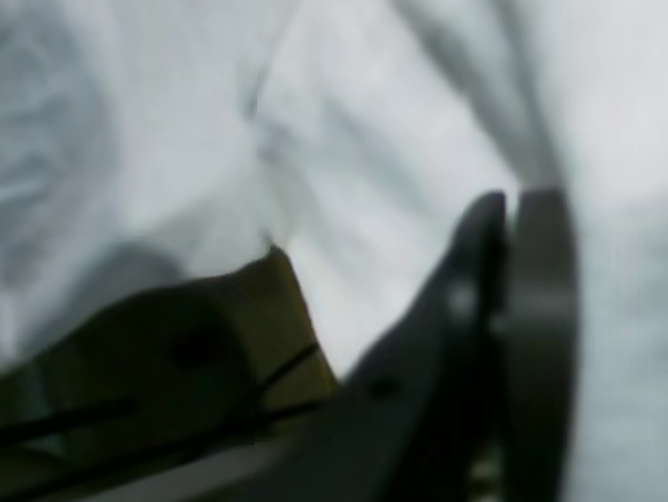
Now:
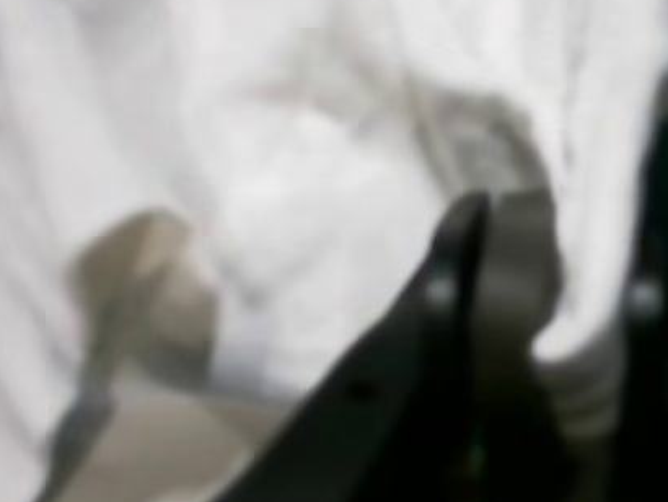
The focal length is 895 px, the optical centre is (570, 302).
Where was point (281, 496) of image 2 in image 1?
on the gripper
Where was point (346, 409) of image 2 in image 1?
on the gripper
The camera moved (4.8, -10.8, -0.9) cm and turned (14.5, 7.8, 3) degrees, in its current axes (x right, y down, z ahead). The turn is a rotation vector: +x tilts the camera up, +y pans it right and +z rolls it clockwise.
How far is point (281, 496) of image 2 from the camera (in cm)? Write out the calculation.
Match in image 1: it moves with the camera, so can't triangulate
Depth by eye ≈ 7.0 cm
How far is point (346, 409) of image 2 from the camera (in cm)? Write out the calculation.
Match in image 1: it moves with the camera, so can't triangulate
Depth by eye ≈ 8.0 cm
